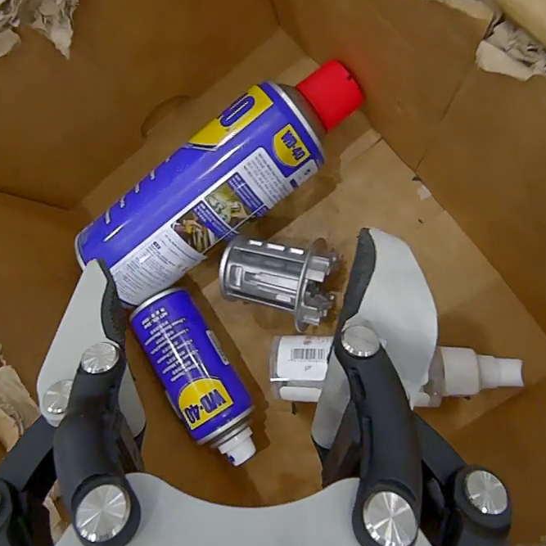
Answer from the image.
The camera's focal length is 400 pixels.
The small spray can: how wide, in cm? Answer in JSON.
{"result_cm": 4.2}
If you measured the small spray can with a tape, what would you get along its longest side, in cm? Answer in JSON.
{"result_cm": 11.6}
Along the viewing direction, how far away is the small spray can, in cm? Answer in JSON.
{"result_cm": 24.4}
